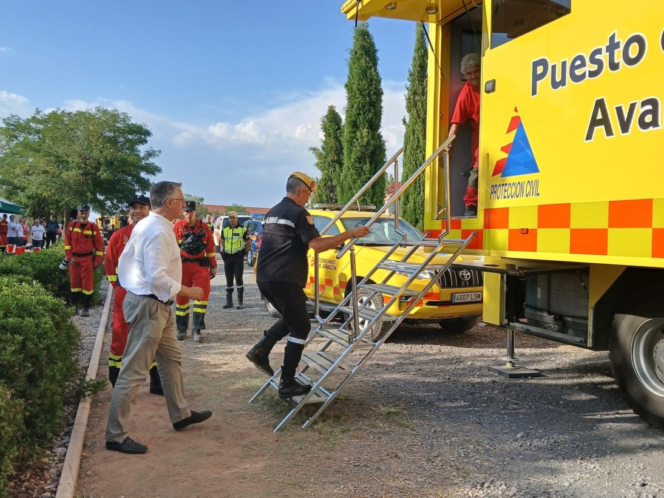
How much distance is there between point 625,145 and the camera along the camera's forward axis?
11.1ft

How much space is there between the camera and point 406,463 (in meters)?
3.62

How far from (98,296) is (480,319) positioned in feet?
23.4

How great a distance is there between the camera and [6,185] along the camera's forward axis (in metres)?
30.1

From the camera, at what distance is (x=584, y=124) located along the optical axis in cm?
366

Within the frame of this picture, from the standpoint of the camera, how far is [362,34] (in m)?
21.7

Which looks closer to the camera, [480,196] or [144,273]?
[144,273]

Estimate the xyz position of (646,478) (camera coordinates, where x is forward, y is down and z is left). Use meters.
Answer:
(3.37, 1.41, -1.93)

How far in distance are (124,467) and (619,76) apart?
401 centimetres

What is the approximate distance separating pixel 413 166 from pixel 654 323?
15.1 metres

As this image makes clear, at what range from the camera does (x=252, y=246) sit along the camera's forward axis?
64.4ft

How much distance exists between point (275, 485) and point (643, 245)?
2.62 m

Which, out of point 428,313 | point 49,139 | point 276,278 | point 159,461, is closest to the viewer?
point 159,461

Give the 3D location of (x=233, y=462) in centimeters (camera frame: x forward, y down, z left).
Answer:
(365, 143, 65)

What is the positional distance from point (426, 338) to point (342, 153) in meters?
17.6

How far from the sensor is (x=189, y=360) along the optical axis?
6440 millimetres

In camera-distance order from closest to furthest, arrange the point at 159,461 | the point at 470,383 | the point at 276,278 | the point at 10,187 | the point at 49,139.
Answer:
the point at 159,461 < the point at 276,278 < the point at 470,383 < the point at 49,139 < the point at 10,187

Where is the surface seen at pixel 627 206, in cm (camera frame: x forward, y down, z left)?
(335, -26, -180)

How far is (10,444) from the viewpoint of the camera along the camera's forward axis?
9.71 feet

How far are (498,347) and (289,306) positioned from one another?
3.67m

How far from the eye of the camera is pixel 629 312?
402 cm

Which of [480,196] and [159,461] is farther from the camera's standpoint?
[480,196]

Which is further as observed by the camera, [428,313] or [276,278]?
[428,313]
